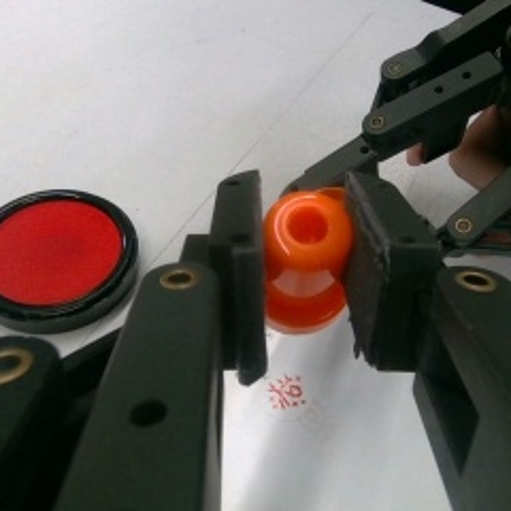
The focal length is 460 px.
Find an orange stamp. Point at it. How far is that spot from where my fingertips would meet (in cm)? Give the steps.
Where the fingertips would meet: pixel (290, 235), depth ≈ 10.8 cm
Orange stamp: pixel (305, 260), depth ≈ 10.1 cm
Ahead = object depth − fingertip depth = 10.1 − 10.8 = -0.7 cm
Right of the fingertips ≈ 0.3 cm
Down from the fingertips ≈ 0.6 cm
Distance = √(ahead² + right² + down²) = √((-0.7)² + 0.3² + 0.6²) = 1.0 cm
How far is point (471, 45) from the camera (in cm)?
16.4
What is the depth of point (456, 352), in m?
0.070
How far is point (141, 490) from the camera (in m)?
0.044
